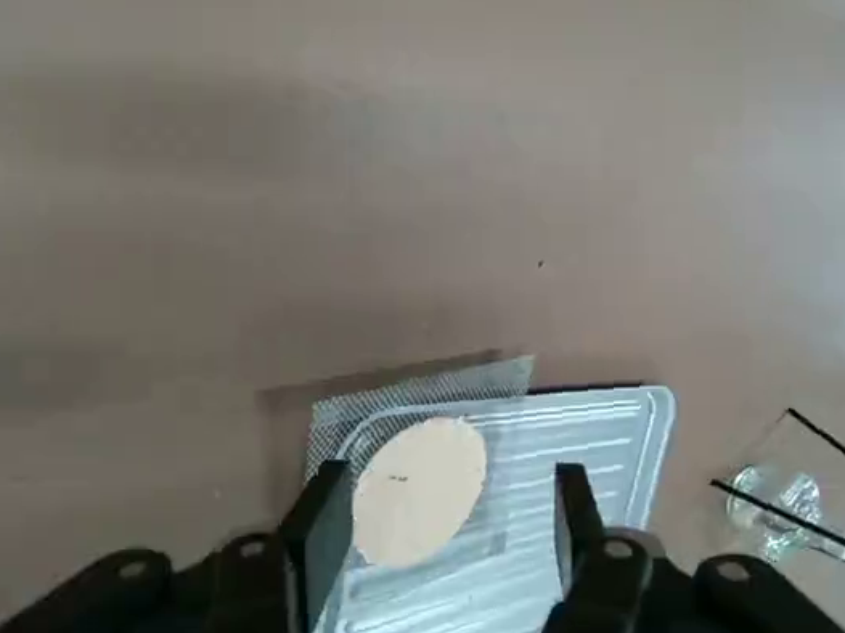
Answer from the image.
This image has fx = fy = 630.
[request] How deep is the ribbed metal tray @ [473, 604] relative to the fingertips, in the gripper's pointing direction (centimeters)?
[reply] 20.7
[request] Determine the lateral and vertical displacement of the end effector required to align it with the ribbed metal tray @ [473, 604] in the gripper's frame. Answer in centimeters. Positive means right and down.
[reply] [-0.4, 17.3]
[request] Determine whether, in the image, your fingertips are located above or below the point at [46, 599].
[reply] above
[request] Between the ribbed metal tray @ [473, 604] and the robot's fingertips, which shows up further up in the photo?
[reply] the robot's fingertips
